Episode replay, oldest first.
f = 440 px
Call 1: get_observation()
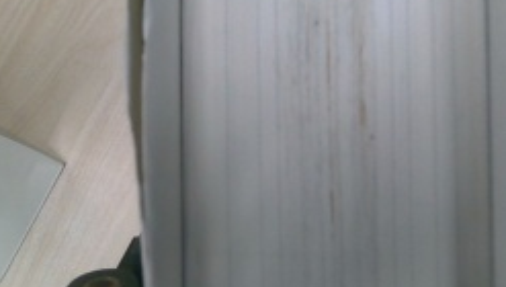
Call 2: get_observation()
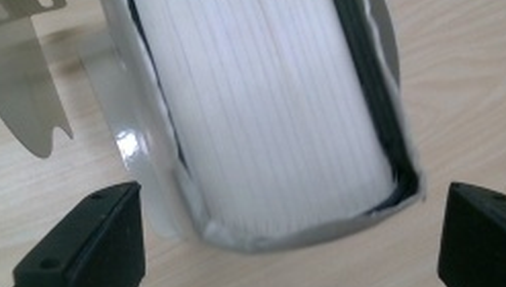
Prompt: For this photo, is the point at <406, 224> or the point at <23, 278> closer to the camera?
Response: the point at <23, 278>

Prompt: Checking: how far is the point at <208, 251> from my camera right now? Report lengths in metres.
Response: 0.269 metres

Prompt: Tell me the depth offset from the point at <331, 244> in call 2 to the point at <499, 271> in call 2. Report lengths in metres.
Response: -0.206 metres

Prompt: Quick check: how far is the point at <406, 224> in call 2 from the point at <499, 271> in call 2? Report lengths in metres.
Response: 0.229 metres

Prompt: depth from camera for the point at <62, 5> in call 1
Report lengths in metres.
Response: 0.269 metres

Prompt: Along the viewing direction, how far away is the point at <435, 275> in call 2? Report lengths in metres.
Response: 0.294 metres

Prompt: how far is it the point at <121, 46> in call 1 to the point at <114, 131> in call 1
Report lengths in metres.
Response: 0.052 metres

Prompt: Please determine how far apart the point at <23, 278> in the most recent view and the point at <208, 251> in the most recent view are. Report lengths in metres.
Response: 0.212 metres

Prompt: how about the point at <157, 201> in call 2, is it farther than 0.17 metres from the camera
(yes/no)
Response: yes

